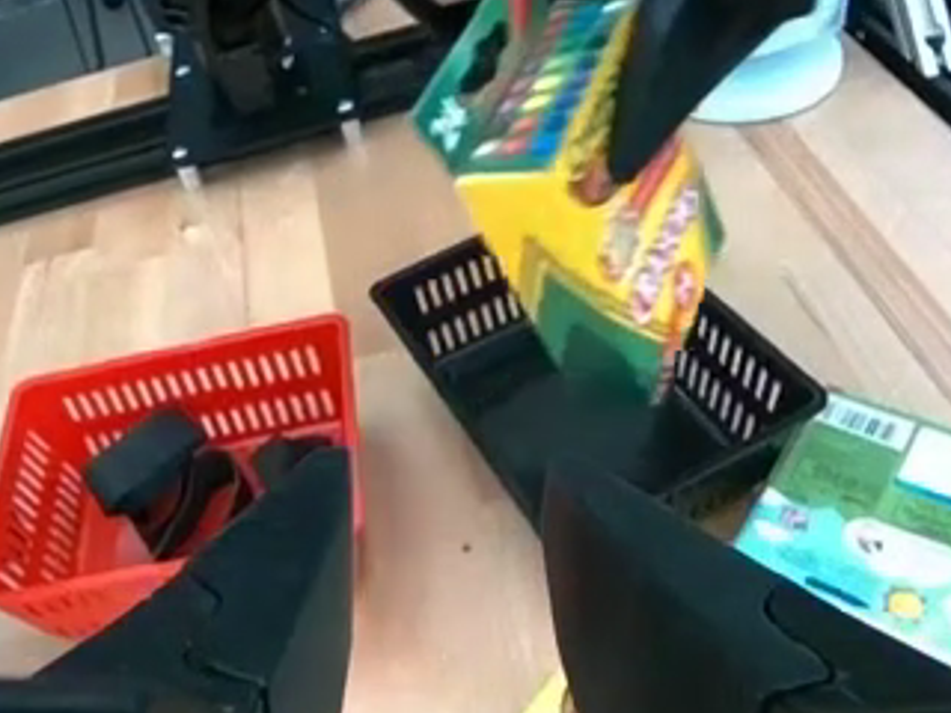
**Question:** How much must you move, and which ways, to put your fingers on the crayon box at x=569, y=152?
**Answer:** To land the fingertips on the crayon box at x=569, y=152, translate the gripper 4.3 centimetres right, 1.4 centimetres up and 14.1 centimetres forward.

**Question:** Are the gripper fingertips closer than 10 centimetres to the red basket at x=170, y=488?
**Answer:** no

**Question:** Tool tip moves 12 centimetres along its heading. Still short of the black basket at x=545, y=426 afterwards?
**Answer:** yes

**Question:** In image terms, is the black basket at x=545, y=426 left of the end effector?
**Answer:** no

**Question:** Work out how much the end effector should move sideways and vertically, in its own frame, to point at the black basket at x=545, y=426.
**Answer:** The alignment correction needed for the black basket at x=545, y=426 in gripper coordinates is 7.2 centimetres right and 12.5 centimetres down.

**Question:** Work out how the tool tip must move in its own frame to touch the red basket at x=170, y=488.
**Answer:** The hand-frame displacement from the fingertips to the red basket at x=170, y=488 is 8.4 centimetres left, 13.9 centimetres down and 24.6 centimetres forward.

